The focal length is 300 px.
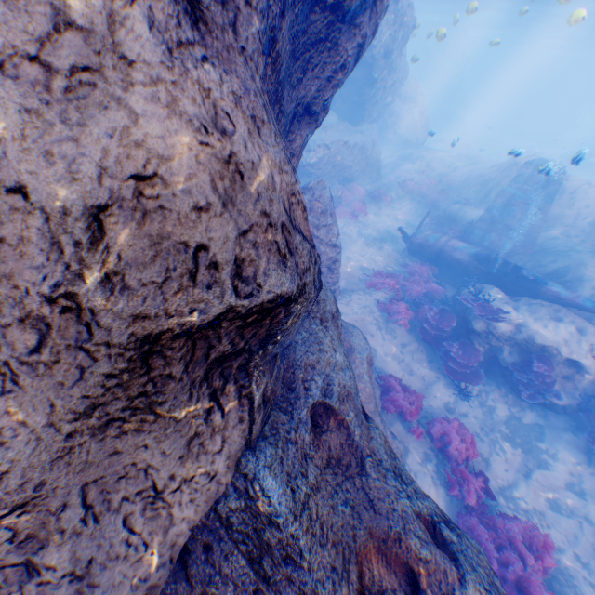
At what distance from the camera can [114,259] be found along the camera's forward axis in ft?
5.61

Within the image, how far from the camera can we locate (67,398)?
6.29 feet

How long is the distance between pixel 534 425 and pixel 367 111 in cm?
1829

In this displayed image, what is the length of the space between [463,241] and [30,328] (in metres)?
15.9

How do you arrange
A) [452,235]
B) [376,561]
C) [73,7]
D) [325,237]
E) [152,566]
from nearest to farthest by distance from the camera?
1. [73,7]
2. [152,566]
3. [376,561]
4. [325,237]
5. [452,235]

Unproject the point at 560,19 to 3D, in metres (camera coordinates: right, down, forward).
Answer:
(28.72, -30.35, 32.53)

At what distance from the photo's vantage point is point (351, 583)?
2508 mm

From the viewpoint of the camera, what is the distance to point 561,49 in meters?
54.2

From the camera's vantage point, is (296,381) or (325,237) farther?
(325,237)

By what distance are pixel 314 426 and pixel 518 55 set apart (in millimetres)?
107209

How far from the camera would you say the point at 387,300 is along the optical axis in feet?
40.2

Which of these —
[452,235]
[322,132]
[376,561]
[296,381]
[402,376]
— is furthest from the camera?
[322,132]

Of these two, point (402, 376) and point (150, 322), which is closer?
point (150, 322)

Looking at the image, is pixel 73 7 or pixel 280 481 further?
pixel 280 481

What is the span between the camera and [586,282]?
10.4 meters

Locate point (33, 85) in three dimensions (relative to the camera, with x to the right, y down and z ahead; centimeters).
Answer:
(-133, -107, 150)

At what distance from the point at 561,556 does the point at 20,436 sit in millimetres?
10367

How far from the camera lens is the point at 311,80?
16.9 feet

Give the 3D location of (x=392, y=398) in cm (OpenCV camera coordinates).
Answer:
(270, 285, 841)

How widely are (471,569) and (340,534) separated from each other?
1445 mm

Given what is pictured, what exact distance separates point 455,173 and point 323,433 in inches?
868

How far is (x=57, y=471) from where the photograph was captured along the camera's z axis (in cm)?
205

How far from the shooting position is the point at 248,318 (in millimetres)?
2328
